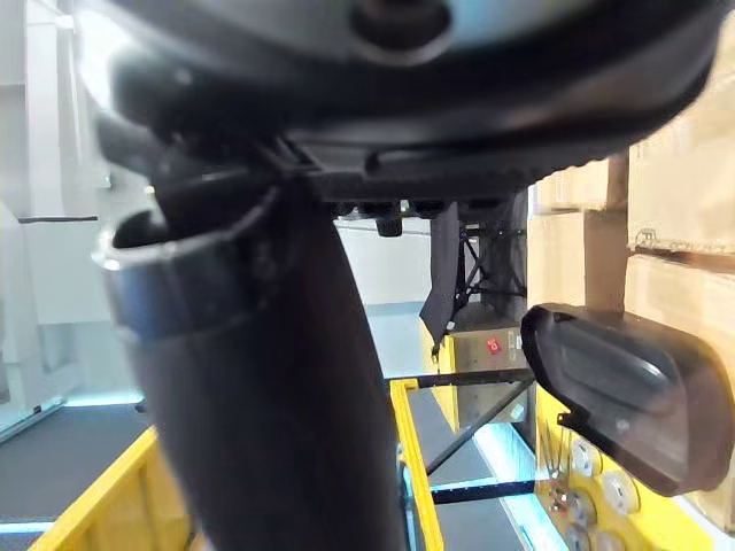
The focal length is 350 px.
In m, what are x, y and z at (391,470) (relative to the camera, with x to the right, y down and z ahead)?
(0.003, 0.039, 0.074)

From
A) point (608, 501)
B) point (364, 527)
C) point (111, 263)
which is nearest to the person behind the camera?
point (111, 263)

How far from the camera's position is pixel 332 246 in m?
0.069

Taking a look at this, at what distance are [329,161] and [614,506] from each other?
1052 millimetres

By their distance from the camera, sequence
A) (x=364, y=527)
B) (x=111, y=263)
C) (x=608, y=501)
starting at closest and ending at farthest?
(x=111, y=263) < (x=364, y=527) < (x=608, y=501)

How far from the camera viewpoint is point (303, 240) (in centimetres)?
6.3

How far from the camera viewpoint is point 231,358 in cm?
5.2

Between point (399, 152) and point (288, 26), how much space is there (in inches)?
0.99

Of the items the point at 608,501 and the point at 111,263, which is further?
the point at 608,501

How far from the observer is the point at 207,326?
51 mm

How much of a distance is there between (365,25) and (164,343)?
53 millimetres

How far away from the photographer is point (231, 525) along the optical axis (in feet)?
0.199

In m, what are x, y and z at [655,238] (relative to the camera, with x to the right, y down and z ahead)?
(0.249, -0.042, 0.309)

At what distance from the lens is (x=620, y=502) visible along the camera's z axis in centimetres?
77.1

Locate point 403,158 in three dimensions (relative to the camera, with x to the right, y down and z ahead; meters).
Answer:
(0.005, -0.023, 0.065)

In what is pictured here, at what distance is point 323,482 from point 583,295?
46.4cm

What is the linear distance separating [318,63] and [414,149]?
21 mm

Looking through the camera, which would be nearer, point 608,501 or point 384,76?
point 384,76

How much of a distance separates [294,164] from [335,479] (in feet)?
0.190

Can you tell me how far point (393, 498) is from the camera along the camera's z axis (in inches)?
2.99

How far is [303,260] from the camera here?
2.45 inches

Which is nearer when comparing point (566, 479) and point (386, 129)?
point (386, 129)

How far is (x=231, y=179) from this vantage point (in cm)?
6.0
